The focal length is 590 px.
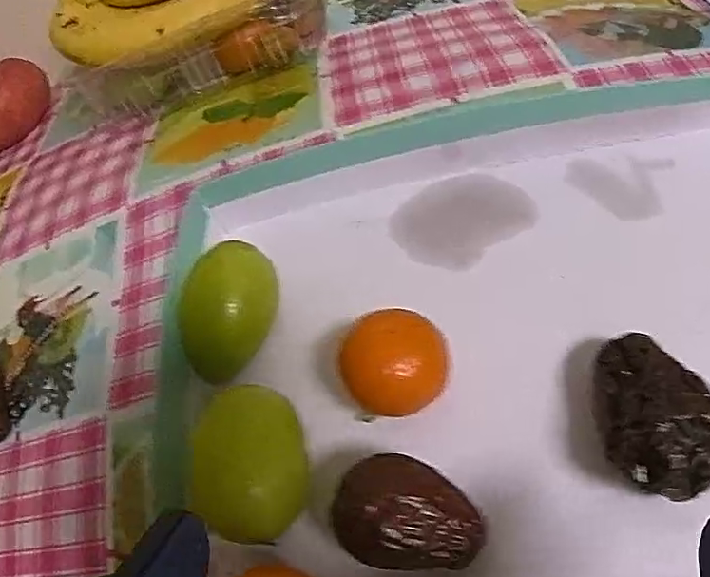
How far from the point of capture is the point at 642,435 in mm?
137

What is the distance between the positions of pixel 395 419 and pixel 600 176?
135 mm

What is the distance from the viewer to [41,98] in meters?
0.431

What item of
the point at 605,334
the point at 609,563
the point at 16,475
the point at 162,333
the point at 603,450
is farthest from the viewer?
the point at 16,475

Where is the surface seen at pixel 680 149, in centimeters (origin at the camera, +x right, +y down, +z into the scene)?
(14.3, -6.6, 22.8)

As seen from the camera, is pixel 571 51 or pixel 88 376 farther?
pixel 571 51

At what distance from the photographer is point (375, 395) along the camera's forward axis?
0.178 m

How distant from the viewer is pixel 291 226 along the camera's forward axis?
0.260 metres

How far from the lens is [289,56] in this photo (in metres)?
0.352

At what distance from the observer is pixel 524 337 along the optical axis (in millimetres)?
197

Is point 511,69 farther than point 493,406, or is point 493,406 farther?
point 511,69

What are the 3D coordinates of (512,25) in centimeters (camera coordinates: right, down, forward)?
(9.0, -16.3, 32.2)

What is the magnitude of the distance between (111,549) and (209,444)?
81mm

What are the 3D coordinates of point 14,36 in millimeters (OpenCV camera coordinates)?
(-331, -243, 450)

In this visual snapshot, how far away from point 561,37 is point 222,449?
27.3 cm

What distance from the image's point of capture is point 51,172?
1.206 ft

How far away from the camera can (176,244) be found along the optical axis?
9.23 inches

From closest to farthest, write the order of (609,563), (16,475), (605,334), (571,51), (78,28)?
1. (609,563)
2. (605,334)
3. (16,475)
4. (571,51)
5. (78,28)

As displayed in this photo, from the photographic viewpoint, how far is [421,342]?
17.8cm

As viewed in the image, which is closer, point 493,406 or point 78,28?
point 493,406

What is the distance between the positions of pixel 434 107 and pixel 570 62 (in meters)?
0.078

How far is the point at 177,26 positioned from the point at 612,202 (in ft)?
0.872

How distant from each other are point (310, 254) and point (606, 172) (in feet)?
0.432
